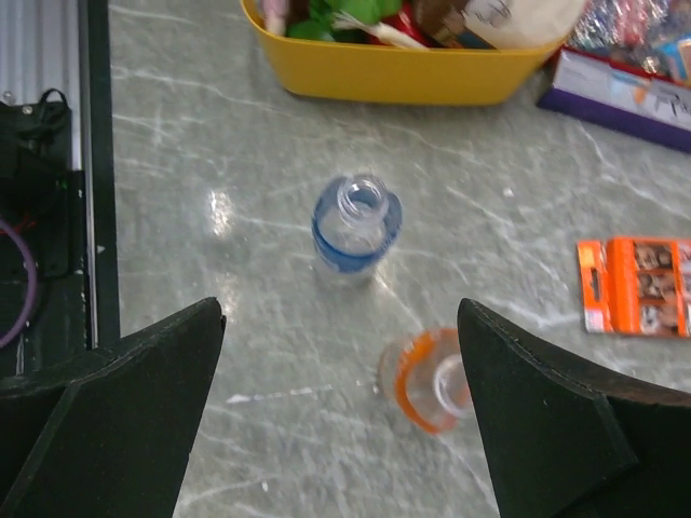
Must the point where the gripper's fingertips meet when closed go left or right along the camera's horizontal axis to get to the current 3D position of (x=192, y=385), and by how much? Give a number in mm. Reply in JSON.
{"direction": "left", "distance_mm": 41}

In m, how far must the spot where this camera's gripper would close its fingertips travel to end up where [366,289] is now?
0.30

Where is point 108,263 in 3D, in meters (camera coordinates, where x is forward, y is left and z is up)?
(0.453, 0.263, -0.008)

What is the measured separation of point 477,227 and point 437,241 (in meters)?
0.05

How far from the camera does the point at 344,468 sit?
0.42 metres

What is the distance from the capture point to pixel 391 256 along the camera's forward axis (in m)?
0.46

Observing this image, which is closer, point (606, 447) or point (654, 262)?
point (606, 447)

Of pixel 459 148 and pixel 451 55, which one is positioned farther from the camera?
pixel 459 148

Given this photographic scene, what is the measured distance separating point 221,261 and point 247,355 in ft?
0.34

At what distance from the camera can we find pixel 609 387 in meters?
0.07

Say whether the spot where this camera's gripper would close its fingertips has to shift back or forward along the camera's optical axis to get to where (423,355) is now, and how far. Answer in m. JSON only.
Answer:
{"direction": "forward", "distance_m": 0.116}

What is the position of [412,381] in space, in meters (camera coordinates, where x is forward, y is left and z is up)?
(0.258, -0.036, -0.076)

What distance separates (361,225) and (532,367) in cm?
19.2

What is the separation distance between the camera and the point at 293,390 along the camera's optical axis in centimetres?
43.0

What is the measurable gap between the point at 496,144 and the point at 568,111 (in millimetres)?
91

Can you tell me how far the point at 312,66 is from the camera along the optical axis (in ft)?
1.33

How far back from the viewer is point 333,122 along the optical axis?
48.3cm

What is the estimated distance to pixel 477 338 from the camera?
12.4 centimetres

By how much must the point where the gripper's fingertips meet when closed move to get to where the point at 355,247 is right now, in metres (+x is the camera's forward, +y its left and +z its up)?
(0.141, -0.007, 0.024)

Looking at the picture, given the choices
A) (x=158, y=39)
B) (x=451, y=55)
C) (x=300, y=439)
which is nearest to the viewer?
(x=451, y=55)

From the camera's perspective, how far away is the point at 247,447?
0.42 meters

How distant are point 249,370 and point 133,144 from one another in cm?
28.6

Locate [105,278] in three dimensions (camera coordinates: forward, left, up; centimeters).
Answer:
(45.0, 26.5, -2.4)

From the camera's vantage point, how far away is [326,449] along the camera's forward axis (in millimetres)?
420

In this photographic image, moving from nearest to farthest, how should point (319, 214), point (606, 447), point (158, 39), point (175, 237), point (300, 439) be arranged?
point (606, 447) < point (319, 214) < point (300, 439) < point (175, 237) < point (158, 39)

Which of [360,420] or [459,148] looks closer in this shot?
[360,420]

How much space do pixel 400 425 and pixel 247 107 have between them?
38.5 centimetres
